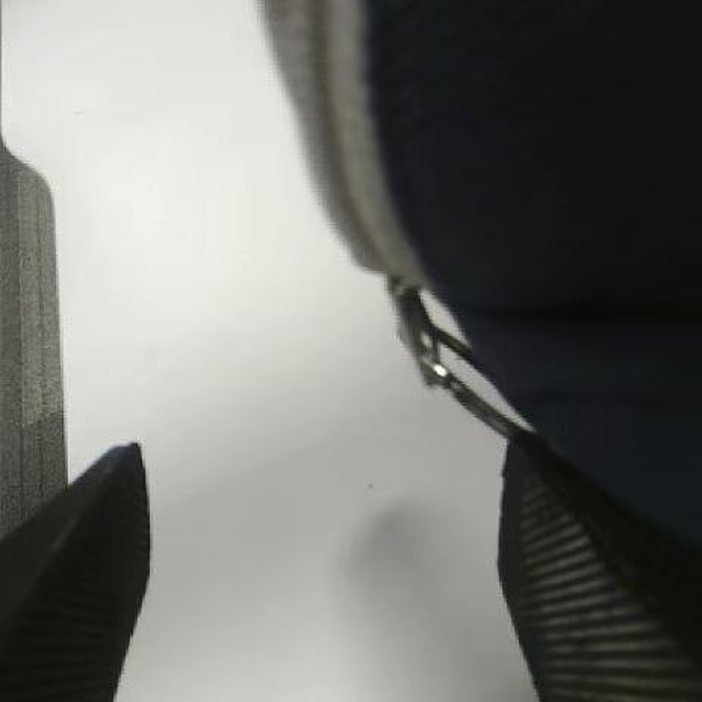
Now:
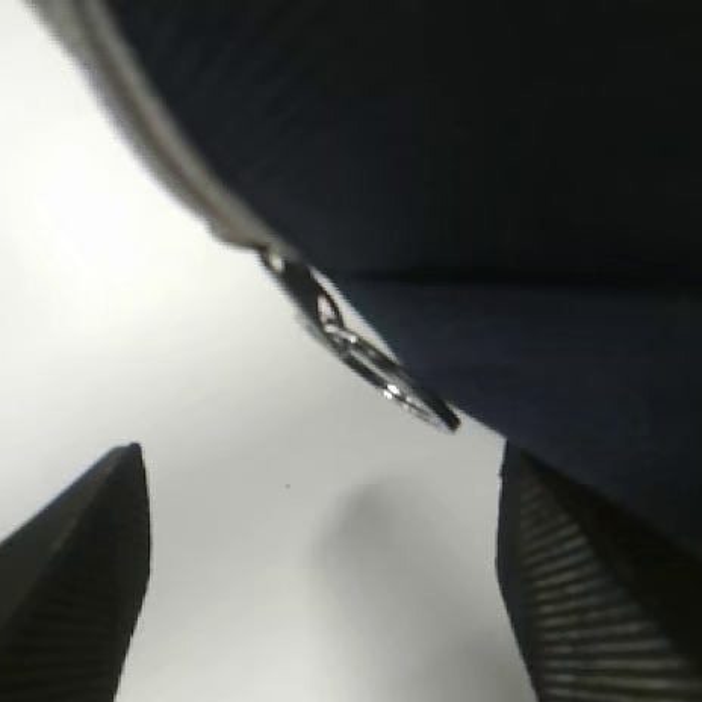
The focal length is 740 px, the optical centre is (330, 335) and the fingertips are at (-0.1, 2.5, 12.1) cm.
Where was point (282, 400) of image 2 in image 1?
[348, 404]
